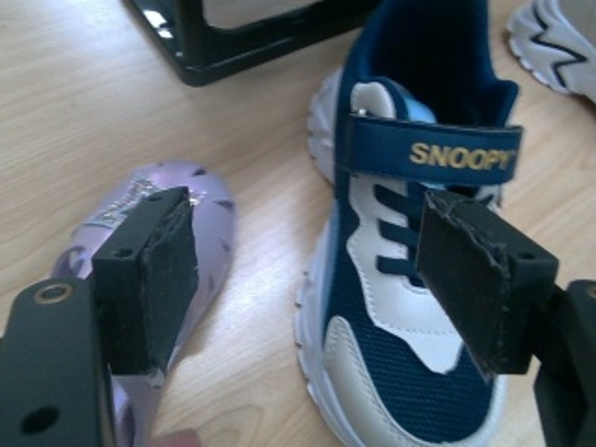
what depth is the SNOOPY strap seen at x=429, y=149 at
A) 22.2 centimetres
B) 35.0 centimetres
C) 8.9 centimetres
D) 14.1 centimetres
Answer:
D
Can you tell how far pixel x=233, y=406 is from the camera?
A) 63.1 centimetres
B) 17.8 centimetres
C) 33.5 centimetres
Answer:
B
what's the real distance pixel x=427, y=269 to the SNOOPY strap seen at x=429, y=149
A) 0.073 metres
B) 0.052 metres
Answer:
B
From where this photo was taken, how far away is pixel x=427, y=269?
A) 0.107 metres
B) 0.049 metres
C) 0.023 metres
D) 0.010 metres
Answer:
A
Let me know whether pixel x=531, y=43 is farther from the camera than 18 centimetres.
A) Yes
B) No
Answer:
A
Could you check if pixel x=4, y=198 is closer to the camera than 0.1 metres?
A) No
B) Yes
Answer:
A
